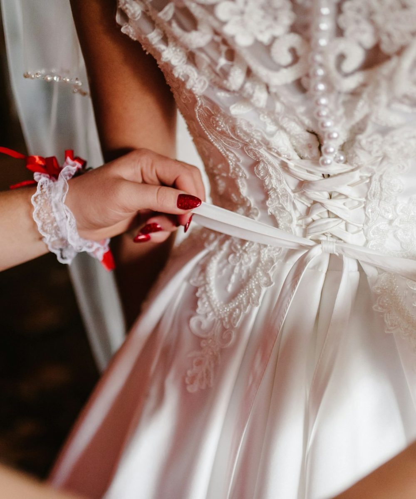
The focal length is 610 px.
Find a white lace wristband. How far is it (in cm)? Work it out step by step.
Location: (61, 217)
Opposite edges: (43, 173), (74, 256)
Span in the image = sqrt((74 - 43)^2 + (256 - 173)^2) = 89 px
Actual span ≈ 7.3 cm
Depth = focal length * actual span / span in the image = 610 * 7.3 / 89 = 50.0 cm
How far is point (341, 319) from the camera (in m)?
0.422
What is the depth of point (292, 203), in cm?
44.8
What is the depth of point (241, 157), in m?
0.450
